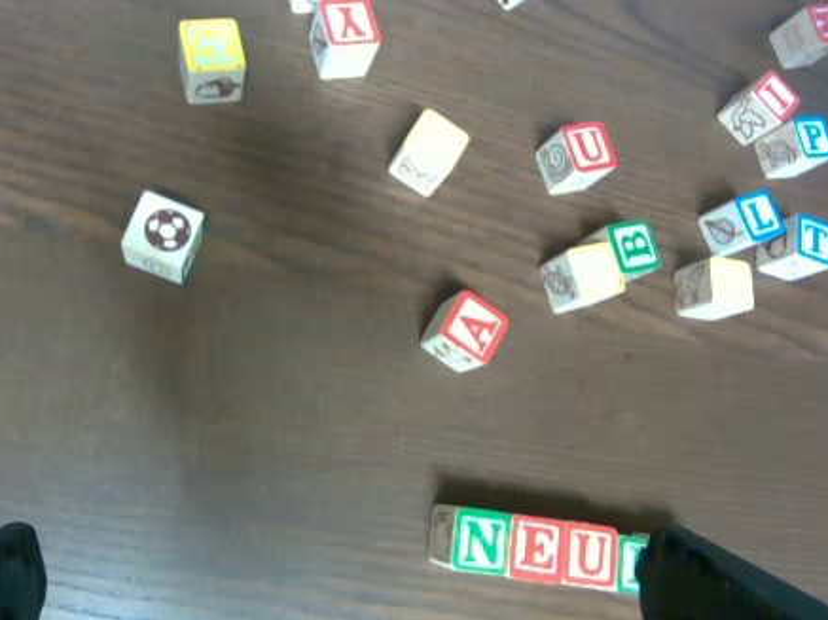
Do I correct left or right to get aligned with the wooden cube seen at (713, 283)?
To grasp the wooden cube seen at (713, 283), the jaws have to slide right.
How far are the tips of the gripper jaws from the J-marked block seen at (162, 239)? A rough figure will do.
The J-marked block seen at (162, 239) lies roughly 22 cm from the fingertips.
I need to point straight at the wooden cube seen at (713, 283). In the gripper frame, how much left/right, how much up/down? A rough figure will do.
Aligning the claw with the wooden cube seen at (713, 283) in gripper coordinates takes 22 cm right and 6 cm down.
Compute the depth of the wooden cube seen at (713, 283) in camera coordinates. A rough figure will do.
The wooden cube seen at (713, 283) is at a depth of 36 cm.
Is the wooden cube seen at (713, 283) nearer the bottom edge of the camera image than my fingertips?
No.
